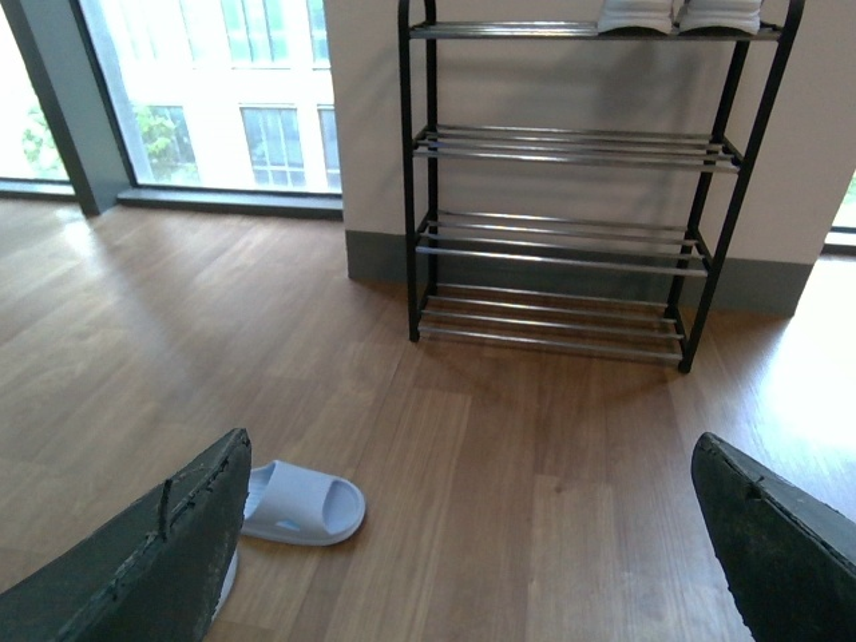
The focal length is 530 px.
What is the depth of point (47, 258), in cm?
134.7
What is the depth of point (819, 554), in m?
0.071
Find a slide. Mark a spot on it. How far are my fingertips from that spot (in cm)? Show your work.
Where the fingertips would meet: at (470, 447), depth ≈ 10.0 cm
Slide: at (301, 503), depth ≈ 66.6 cm
Forward = object depth − fingertip depth = 66.6 − 10.0 = 56.6 cm
Right of the fingertips ≈ -16.7 cm
Down from the fingertips ≈ 19.8 cm
Total distance = √(forward² + right² + down²) = √(56.6² + (-16.7)² + 19.8²) = 62.2 cm
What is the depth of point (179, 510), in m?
0.074
